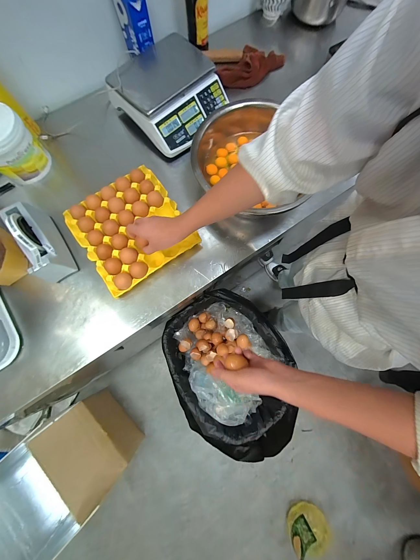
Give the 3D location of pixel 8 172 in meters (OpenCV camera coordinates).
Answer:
(-0.624, -0.332, 0.663)

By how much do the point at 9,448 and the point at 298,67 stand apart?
2.353 m

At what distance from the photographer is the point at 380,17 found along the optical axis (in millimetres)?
188

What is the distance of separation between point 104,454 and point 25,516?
0.550 metres

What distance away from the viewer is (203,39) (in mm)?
846

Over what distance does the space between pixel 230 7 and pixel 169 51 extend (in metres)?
0.628

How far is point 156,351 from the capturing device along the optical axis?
140.6 centimetres

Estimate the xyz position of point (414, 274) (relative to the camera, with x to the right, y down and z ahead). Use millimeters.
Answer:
(205, -5, 213)

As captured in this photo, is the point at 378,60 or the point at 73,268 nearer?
the point at 378,60

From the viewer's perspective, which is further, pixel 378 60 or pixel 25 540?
pixel 25 540

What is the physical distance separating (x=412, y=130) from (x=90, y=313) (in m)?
0.711

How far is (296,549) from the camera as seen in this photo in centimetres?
114.8

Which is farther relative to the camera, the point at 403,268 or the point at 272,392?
the point at 272,392

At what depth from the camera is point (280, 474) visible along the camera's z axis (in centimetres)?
132.8

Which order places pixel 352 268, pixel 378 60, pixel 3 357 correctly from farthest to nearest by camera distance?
1. pixel 3 357
2. pixel 352 268
3. pixel 378 60

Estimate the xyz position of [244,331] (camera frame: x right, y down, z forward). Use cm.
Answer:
(14.7, 21.8, 91.4)

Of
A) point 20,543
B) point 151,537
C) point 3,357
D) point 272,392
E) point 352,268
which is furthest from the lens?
point 151,537

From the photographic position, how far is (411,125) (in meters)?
0.201

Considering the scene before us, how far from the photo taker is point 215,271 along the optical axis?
24.85 inches

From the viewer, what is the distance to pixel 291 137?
274mm

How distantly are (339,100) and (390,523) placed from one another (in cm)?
227.5

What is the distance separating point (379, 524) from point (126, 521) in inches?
60.37

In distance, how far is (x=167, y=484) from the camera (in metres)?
1.294
